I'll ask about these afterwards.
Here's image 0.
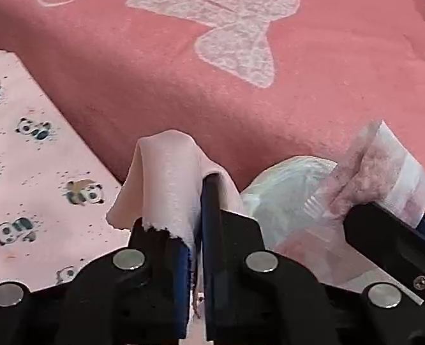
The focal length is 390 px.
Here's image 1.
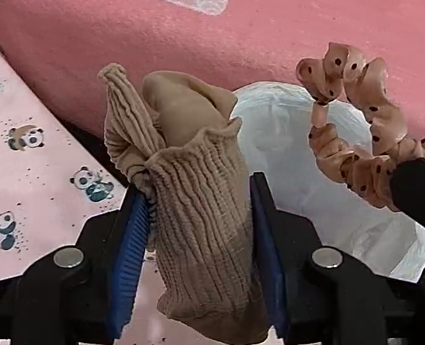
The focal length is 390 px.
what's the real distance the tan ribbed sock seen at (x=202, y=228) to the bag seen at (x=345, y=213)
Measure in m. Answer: 0.400 meters.
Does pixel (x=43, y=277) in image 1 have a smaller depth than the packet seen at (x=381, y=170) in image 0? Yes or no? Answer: Yes.
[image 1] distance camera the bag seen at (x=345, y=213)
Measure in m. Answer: 0.466 meters.
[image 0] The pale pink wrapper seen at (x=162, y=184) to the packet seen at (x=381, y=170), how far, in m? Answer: 0.082 meters.
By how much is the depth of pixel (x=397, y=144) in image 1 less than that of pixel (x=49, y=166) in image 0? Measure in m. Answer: 0.231 meters.
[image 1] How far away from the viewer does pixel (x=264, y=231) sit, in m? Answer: 0.097 meters.
